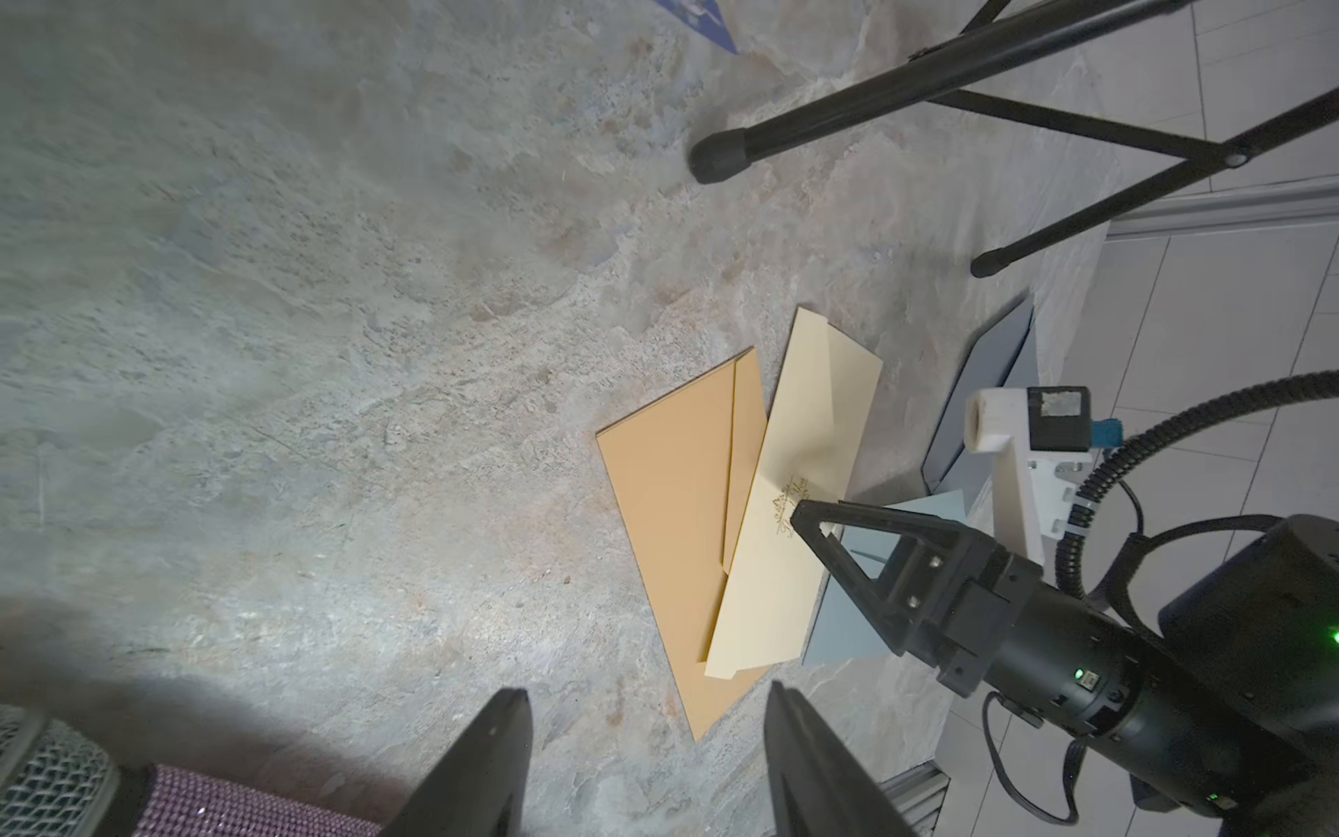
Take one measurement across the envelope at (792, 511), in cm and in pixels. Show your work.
True size ~ 22.5 cm
Edge pixels: (750, 668), (840, 333)
Size in the image = sqrt((840 - 750)**2 + (668 - 333)**2) = 347 px
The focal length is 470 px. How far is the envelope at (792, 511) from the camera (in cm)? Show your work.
Distance = focal length * true size / size in the image = 470 * 22.5 / 347 = 30.5 cm
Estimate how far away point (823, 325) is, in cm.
29.9
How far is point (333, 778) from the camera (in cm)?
18.4
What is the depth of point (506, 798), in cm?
8.1
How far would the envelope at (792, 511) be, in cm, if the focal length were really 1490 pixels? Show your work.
Distance = focal length * true size / size in the image = 1490 * 22.5 / 347 = 96.6 cm
